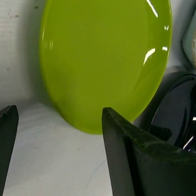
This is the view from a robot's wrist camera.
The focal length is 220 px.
fingertip advance needed to reach the glossy lime green round plate seen at (107, 34): 6.9 cm
gripper lateral delta to the glossy lime green round plate seen at (107, 34): 3.9 cm to the right
